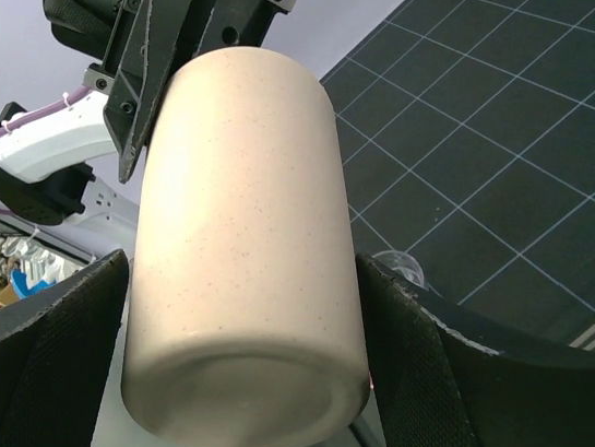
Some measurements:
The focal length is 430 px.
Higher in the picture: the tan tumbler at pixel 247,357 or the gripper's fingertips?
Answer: The gripper's fingertips
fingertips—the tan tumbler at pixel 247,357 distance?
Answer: Approx. 58 mm
